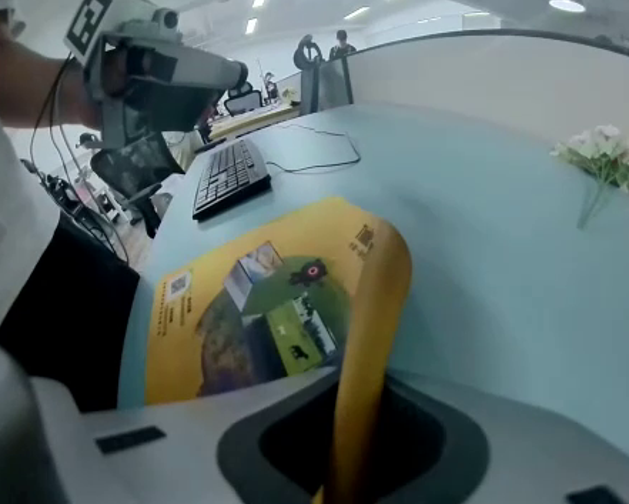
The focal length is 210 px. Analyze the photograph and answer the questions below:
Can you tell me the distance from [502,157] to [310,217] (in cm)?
34.2

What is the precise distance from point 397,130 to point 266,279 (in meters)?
0.461

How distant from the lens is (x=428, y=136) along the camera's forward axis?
0.382m

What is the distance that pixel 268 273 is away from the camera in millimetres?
204

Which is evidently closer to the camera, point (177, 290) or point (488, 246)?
point (488, 246)

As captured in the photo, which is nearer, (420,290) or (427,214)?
(420,290)

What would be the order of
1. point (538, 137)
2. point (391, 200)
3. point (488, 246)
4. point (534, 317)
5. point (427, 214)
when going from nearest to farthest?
point (534, 317), point (488, 246), point (427, 214), point (391, 200), point (538, 137)

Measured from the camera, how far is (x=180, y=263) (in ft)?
0.870

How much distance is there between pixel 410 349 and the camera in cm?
12.0

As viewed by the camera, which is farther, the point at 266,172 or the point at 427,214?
the point at 266,172

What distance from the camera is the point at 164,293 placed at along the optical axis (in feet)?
0.752

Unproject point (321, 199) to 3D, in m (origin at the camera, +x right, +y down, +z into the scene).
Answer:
(0.008, -0.070, 0.281)

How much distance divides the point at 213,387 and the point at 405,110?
836 millimetres

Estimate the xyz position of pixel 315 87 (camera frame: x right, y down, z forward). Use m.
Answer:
(-0.025, -0.871, 0.997)

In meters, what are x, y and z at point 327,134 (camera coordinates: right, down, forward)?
(0.025, -0.310, 0.531)

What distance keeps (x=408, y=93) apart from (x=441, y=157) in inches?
23.06

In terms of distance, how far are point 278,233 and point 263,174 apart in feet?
0.487

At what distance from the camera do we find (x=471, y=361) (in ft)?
0.328

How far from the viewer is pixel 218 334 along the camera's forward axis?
0.556 feet

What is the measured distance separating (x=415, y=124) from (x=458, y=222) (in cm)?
41.7

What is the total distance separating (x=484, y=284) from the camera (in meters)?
0.132

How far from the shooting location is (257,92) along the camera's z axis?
2468 mm

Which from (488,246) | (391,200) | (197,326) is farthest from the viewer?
(391,200)
